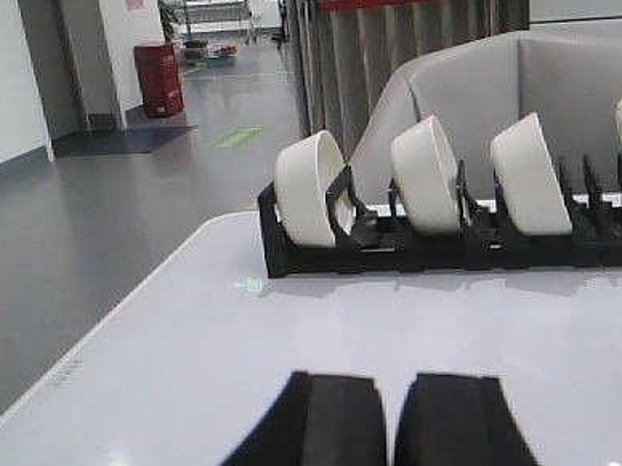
Is distance camera to the rack seen at (484, 244) smaller than 0.4m? It may not be in the frame, in which case answer can't see it.
Answer: no
